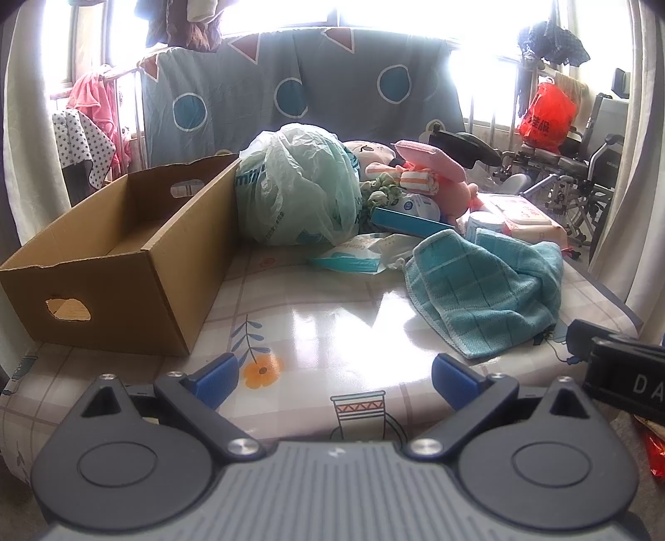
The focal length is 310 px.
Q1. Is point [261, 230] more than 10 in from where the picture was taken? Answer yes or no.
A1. Yes.

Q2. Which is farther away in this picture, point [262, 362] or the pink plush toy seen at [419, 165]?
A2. The pink plush toy seen at [419, 165].

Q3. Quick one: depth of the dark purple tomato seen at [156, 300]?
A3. I can't tell, because I don't see any dark purple tomato.

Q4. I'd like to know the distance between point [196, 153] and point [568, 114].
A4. 77.6 in.

